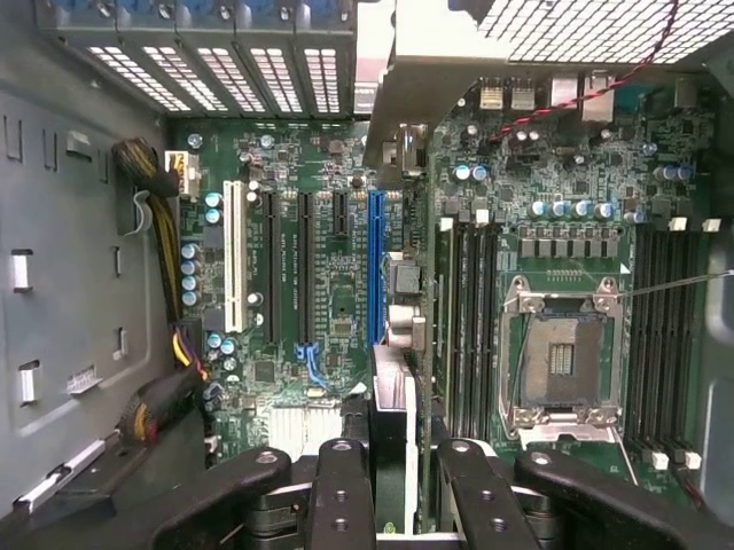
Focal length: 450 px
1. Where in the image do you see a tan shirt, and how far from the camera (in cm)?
not visible
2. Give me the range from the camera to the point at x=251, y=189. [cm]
25.7 cm
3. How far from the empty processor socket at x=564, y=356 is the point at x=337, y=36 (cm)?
22.3 cm
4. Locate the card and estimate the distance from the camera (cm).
x=392, y=435, 11.9 cm
